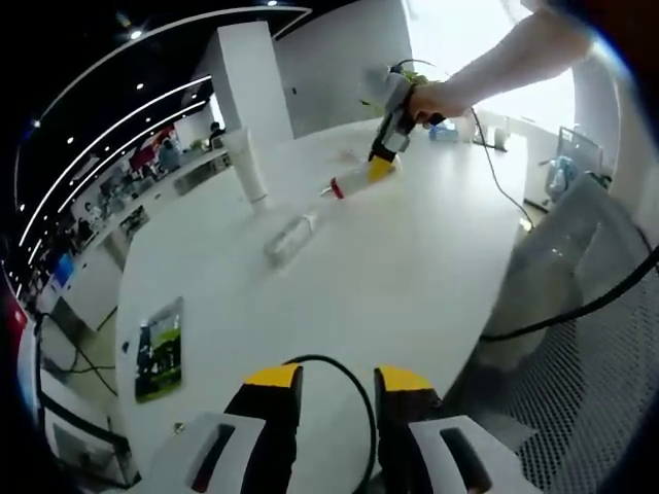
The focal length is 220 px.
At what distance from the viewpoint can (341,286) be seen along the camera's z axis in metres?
0.251

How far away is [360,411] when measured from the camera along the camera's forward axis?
0.499 feet

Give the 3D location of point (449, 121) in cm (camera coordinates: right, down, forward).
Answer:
(46.3, -62.3, 68.4)

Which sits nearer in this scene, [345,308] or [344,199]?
[345,308]

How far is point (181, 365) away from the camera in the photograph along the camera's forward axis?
0.199 m

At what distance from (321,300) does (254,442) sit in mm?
194

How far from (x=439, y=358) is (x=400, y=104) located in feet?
1.056

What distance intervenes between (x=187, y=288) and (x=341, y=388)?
29.5 cm

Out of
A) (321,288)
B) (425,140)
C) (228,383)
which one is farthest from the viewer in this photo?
(425,140)

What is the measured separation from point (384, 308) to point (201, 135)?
5829 millimetres

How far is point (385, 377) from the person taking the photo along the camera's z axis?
96 millimetres

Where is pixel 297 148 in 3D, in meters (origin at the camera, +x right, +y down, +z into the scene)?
(-0.195, -0.543, 0.868)

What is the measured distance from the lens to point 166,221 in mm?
593

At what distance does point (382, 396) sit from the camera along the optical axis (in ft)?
0.269

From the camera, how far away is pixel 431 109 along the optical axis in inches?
9.14

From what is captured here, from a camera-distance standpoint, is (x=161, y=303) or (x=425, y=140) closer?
(x=161, y=303)

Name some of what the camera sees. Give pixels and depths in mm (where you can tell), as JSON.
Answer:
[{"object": "tall white tube", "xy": [247, 161], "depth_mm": 350}, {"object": "clear bottle", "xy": [291, 237]}, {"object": "printed card", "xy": [161, 350], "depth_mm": 215}, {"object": "table", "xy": [412, 278], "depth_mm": 242}, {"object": "black cable", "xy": [350, 377]}]

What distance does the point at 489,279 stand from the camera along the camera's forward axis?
0.715ft
